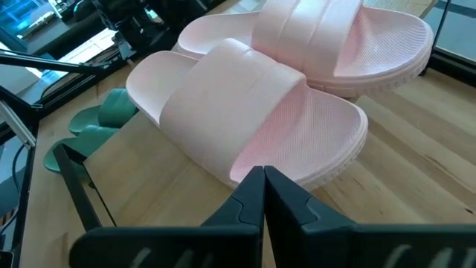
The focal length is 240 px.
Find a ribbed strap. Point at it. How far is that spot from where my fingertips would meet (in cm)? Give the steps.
Where the fingertips would meet: at (266, 175), depth ≈ 10.9 cm
Ribbed strap: at (219, 108), depth ≈ 16.4 cm
Ahead = object depth - fingertip depth = 16.4 - 10.9 = 5.5 cm
Right of the fingertips ≈ -2.7 cm
Down from the fingertips ≈ -3.6 cm
Straight-line distance = sqrt(ahead^2 + right^2 + down^2) = sqrt(5.5^2 + (-2.7)^2 + (-3.6)^2) = 7.1 cm
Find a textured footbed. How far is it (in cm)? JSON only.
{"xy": [308, 140], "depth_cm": 16.6}
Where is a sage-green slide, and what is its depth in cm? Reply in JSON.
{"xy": [111, 115], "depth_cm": 46.3}
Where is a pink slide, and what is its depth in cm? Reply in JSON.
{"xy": [358, 47], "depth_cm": 19.5}
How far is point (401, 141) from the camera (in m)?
0.312
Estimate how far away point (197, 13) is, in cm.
50.9
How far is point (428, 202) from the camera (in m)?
0.264
